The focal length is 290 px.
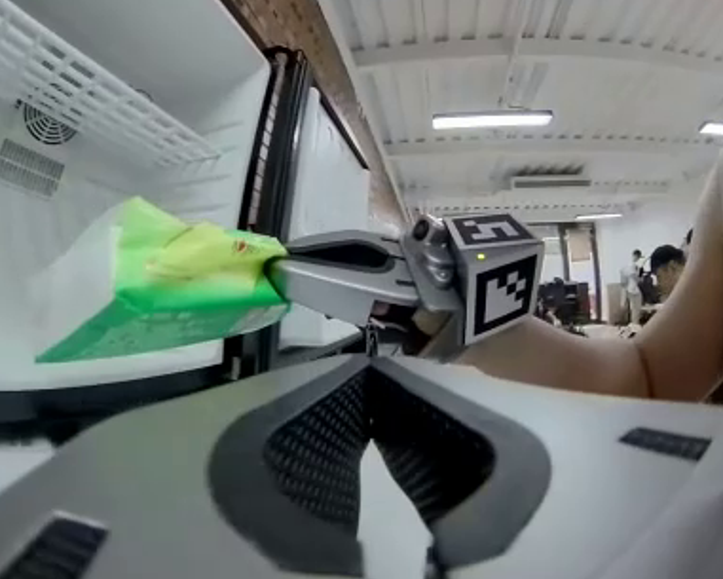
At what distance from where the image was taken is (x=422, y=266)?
0.638ft

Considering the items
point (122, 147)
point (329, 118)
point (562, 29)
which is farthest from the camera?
point (562, 29)

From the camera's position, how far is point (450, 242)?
19.1 cm

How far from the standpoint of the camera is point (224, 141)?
0.33m

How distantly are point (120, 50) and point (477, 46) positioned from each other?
256.4 centimetres

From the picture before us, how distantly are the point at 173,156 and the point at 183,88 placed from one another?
0.12m

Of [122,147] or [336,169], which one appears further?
[336,169]

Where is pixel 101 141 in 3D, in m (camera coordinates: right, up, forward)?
(-0.338, 0.169, 0.258)

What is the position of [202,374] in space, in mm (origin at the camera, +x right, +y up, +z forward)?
(-170, -99, 295)

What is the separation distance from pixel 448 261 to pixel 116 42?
466mm

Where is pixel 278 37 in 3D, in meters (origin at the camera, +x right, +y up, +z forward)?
(-0.346, 0.993, 0.837)

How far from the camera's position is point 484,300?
184 millimetres

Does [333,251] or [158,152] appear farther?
[158,152]

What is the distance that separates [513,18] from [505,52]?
0.29m

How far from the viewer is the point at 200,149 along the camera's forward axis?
0.994 feet

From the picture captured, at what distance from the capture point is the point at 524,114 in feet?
6.86

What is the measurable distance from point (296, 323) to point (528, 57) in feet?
8.73

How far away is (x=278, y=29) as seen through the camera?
0.83 m

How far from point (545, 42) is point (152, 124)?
285.5 centimetres

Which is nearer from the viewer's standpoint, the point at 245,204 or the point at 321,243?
the point at 321,243

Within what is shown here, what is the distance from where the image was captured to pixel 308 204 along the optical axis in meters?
0.39

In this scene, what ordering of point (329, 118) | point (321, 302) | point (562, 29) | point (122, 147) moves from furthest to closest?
point (562, 29) > point (329, 118) > point (122, 147) > point (321, 302)

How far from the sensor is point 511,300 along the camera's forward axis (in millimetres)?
192
